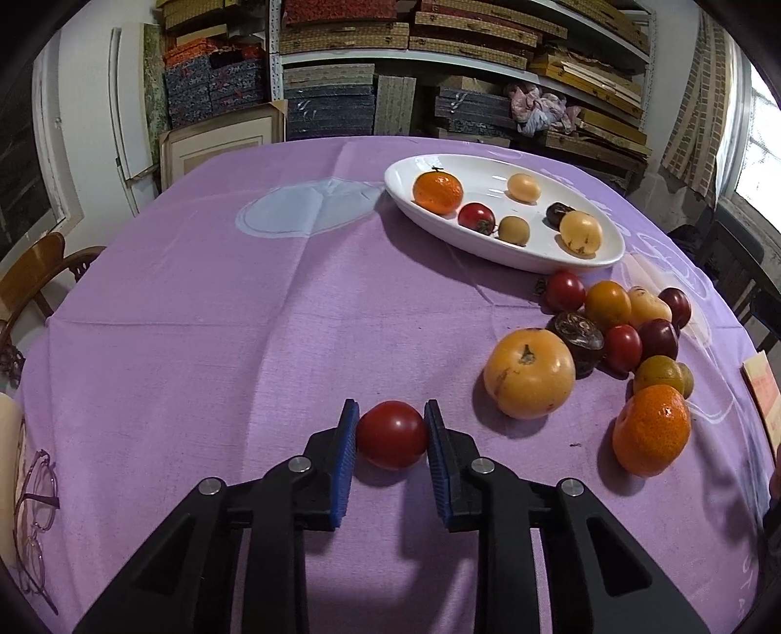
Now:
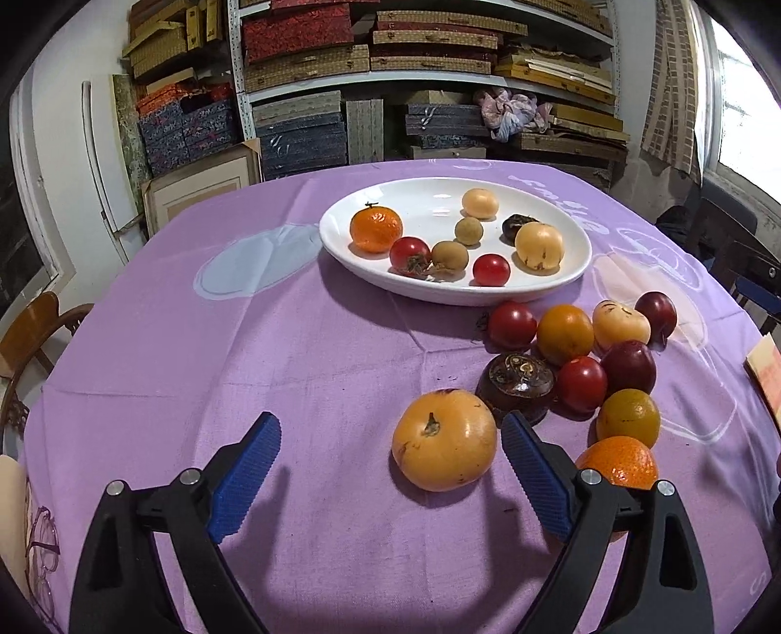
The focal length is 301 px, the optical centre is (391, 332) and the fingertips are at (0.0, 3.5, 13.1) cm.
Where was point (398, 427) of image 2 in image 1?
[492, 357]
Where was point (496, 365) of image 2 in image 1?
[560, 320]
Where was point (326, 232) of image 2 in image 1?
[393, 186]
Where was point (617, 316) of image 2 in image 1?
[647, 299]
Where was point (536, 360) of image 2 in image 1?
[589, 321]
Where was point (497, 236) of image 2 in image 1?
[540, 219]
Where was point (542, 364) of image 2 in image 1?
[593, 325]
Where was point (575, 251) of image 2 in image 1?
[609, 243]
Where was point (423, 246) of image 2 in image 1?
[490, 213]
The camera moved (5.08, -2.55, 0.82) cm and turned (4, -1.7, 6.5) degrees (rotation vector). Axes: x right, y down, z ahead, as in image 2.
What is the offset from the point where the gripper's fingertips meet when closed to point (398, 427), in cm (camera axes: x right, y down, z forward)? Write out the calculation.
Same point in image 1: (492, 357)
Lens distortion: small
With the camera's turn undone = (492, 357) rotated by (-4, 1.7, -6.5) degrees = (506, 366)
Parallax in x = 506 - 398 = 108 px
Pixels from centre = 506 - 391 = 115 px
Depth = (focal length · move right - pixels from centre · move ahead) / parallax = (301 · 5.08 - 115 · 0.82) / 108 = (1529.08 - 94.3) / 108 = 1434.78 / 108 = 13.3 cm
Right of the camera ≈ 0.3 cm
Down from the camera ≈ 4.4 cm
Offset = (right, down, depth) - fingertips = (0.3, 4.4, 13.3) - (0.0, 3.5, 13.1) = (0.3, 0.9, 0.2) cm
Would the fingertips close on that exact spot? yes
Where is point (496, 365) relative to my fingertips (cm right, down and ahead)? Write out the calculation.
Same point in image 1: (560, 320)
Lens distortion: too large to triangulate
Depth by eye ≈ 15.1 cm
Right of the camera ≈ 5.5 cm
Down from the camera ≈ 1.8 cm
Offset = (right, down, depth) - fingertips = (5.5, 1.8, 15.1) - (0.0, 3.5, 13.1) = (5.5, -1.7, 2.0) cm
Would the fingertips close on that exact spot? no
